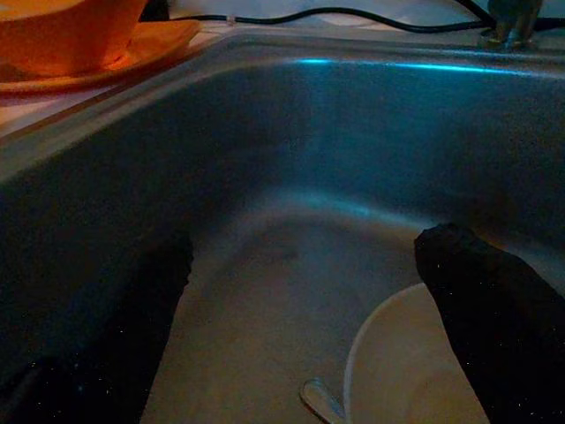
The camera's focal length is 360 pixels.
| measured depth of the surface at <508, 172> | 29.1 centimetres |
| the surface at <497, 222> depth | 31.8 centimetres |
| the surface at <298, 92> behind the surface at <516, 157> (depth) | 5.0 centimetres |
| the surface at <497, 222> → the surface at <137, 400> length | 33.4 centimetres |
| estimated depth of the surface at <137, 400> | 6.8 centimetres |
